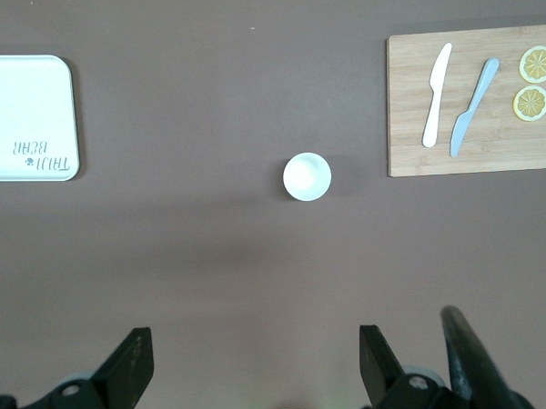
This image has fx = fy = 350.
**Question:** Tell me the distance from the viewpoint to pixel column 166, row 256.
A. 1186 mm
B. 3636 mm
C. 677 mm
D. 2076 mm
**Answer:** C

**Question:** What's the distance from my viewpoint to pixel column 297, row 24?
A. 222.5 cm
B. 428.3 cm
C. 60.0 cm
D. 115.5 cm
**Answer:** C

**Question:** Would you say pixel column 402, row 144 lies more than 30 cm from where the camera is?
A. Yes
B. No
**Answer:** A

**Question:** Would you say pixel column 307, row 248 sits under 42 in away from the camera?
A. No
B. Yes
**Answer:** B

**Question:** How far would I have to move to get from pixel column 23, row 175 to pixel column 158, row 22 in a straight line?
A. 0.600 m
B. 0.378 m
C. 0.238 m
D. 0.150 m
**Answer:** B

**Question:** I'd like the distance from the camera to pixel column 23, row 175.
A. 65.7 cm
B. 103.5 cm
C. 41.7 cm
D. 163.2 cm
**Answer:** A

